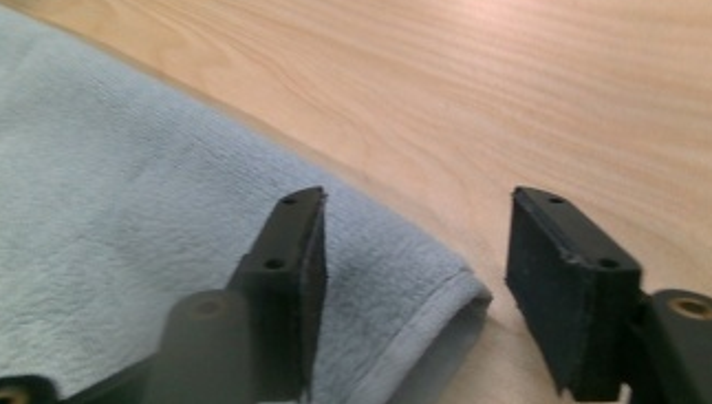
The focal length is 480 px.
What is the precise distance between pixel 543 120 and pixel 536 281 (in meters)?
0.080

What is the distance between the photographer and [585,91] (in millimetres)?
151

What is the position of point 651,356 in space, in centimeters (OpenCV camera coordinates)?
(3.9, 2.0, 6.1)

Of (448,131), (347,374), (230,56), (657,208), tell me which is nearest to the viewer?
(347,374)

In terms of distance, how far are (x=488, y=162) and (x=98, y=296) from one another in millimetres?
127

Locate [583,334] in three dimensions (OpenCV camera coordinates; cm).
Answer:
(3.4, 2.0, 7.1)

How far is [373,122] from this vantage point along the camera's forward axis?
17.2cm

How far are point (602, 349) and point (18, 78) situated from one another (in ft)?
0.932

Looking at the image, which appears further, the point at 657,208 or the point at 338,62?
the point at 338,62

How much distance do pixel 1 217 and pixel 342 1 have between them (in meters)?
0.169

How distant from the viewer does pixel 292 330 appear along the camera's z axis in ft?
0.237

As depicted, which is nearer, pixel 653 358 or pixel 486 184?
pixel 653 358

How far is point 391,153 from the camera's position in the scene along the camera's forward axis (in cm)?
16.2

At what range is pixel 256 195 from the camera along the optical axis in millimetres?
146

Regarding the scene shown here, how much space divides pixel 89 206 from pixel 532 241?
162 mm

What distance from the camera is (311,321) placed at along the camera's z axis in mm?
80

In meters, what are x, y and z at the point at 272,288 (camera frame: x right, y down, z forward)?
(-0.012, 0.012, 0.070)

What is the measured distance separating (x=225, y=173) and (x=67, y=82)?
12.4 centimetres

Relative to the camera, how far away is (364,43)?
0.648 feet

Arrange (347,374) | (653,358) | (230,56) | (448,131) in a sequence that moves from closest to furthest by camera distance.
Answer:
(653,358)
(347,374)
(448,131)
(230,56)

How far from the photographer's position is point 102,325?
13.8 centimetres

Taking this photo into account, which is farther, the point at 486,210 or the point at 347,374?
the point at 486,210

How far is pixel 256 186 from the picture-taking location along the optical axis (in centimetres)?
14.8
